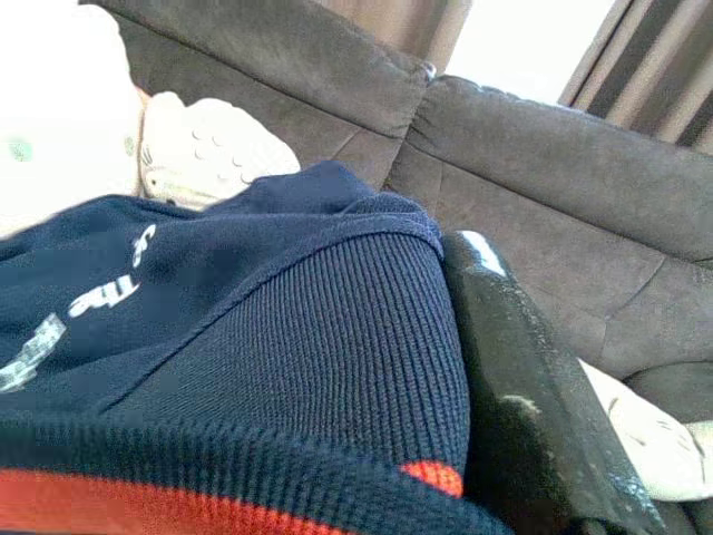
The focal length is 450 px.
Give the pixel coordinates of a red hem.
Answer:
(432, 477)

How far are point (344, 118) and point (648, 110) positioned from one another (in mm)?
693

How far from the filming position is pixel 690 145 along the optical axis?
103.1 cm

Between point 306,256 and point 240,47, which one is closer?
point 306,256

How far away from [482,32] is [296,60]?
1.469 feet

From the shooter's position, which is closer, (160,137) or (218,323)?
(218,323)

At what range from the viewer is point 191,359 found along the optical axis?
0.07m

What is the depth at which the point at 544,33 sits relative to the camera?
3.366 feet

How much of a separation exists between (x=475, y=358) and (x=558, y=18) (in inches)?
46.62

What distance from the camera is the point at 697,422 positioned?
2.429 feet

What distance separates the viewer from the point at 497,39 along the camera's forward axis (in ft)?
3.44

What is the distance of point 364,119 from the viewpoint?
94.1 cm

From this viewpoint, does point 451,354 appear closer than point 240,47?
Yes

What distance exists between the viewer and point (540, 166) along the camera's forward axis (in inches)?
35.86

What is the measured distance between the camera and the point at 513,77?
3.533 feet

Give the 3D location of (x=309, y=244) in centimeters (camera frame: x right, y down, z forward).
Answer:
(-0.8, -0.3, 7.6)

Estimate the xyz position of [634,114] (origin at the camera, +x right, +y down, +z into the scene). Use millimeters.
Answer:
(634, -343, 1027)

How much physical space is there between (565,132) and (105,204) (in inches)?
35.89
